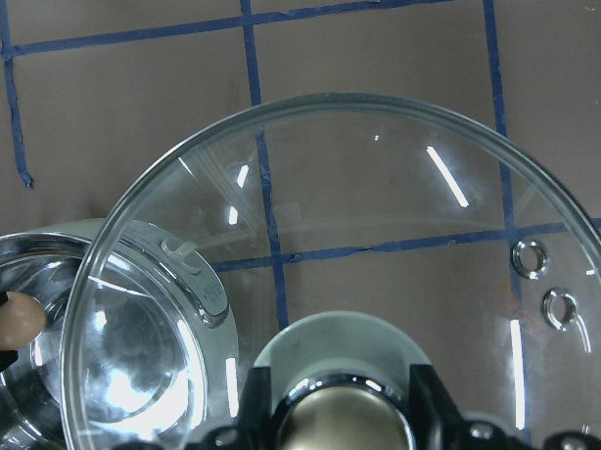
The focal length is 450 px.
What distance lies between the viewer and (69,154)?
0.453 meters

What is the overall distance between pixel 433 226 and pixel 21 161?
41.5cm

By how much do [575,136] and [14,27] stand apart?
1.844 feet

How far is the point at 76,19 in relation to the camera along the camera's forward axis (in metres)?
0.446

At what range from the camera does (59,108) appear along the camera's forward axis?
1.480ft

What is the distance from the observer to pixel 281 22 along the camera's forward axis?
44.0 cm

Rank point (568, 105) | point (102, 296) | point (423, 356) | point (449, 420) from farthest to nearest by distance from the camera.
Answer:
point (568, 105) → point (102, 296) → point (423, 356) → point (449, 420)

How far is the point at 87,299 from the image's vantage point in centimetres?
20.7

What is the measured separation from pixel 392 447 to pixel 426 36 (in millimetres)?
405

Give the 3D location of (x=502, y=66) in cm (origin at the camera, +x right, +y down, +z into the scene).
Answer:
(19.7, -15.5, 43.5)

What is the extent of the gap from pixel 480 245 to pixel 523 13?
0.229 m

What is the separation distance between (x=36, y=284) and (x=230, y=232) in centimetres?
17.5

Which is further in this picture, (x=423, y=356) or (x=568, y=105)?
(x=568, y=105)

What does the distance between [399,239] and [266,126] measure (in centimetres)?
26.9

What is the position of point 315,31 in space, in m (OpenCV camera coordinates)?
(0.015, -0.188, 0.439)

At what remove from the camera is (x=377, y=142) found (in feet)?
1.442

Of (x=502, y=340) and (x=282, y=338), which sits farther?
(x=502, y=340)

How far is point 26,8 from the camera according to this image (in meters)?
0.446

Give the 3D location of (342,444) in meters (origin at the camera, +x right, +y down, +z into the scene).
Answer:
(0.012, 0.065, 0.133)

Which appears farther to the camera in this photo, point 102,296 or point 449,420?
point 102,296

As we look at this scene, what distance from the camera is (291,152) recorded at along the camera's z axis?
1.462ft

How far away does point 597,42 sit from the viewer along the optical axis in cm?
43.1

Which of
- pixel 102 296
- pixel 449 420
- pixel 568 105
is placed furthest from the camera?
pixel 568 105
